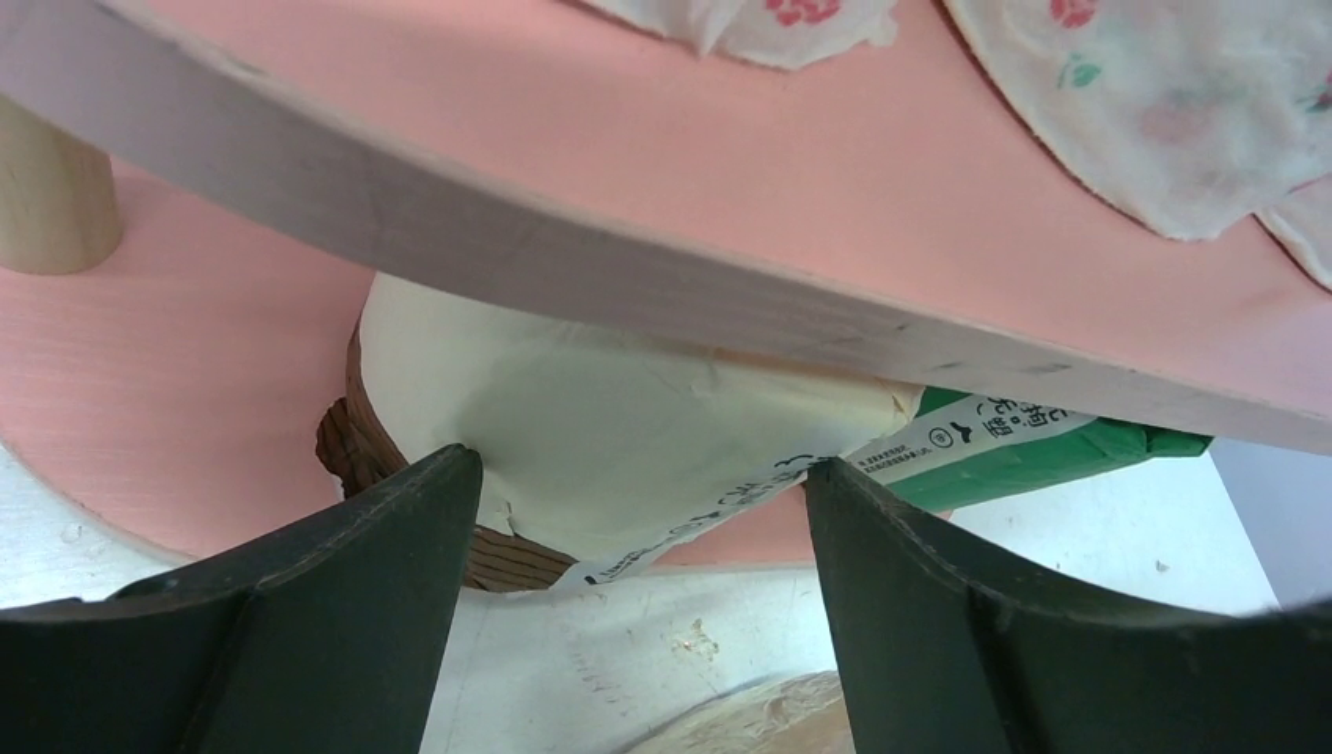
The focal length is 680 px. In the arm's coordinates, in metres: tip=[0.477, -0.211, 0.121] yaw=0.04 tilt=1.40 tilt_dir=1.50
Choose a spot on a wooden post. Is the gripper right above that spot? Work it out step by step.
Wooden post: pixel (62, 228)
Where the gripper would land: (638, 462)
Offset right in the picture ≈ -0.124 m
Offset up in the picture ≈ 0.049 m
Picture right, in the arm's axes = (cos(yaw), sin(yaw)) = (cos(0.04), sin(0.04)) = (0.999, 0.040)
Picture up, in the arm's axes = (-sin(yaw), cos(yaw)) = (-0.040, 0.999)
Move = offset right * picture right + offset up * picture up = -0.124 * (0.999, 0.040) + 0.049 * (-0.040, 0.999) = (-0.126, 0.044) m
Target = tip + move = (0.477, -0.211) + (-0.126, 0.044) = (0.351, -0.167) m
Distance to move = sqrt((-0.126)^2 + 0.044^2) = 0.133 m
Lined up (within 0.02 m)? 0.133 >= 0.02, so no
